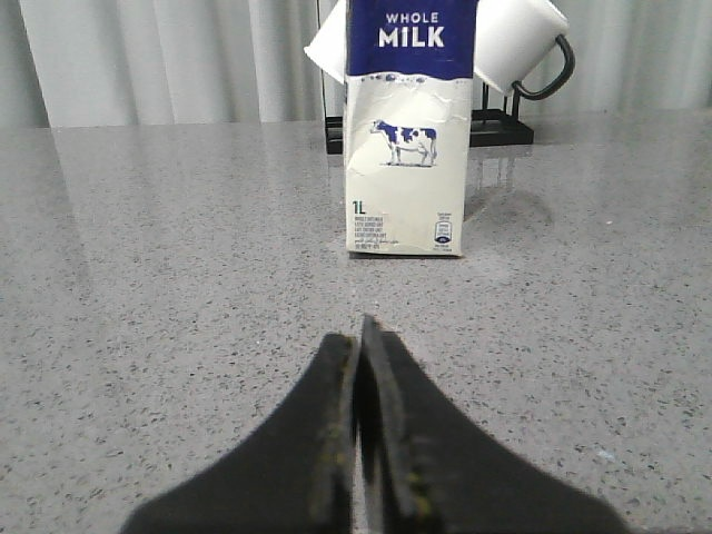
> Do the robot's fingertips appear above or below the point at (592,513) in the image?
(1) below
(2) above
(2) above
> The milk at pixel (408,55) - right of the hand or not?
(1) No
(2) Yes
(2) Yes
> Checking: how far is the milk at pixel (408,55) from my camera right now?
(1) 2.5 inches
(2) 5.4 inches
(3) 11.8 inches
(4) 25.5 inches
(3) 11.8 inches
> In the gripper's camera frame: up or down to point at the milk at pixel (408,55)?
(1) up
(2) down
(1) up
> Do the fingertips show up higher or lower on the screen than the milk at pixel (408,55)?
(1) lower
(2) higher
(1) lower
